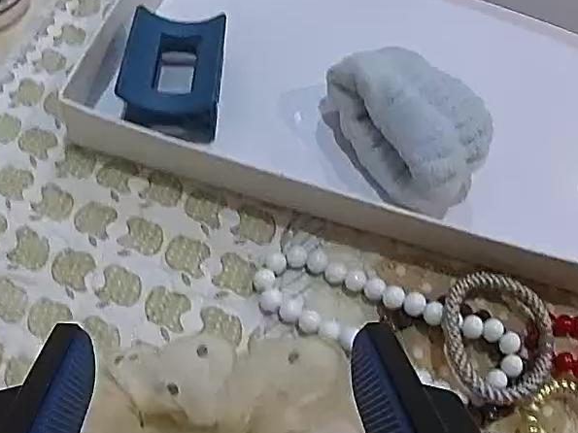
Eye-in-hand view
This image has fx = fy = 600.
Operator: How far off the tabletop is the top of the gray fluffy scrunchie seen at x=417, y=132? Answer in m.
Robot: 0.045 m
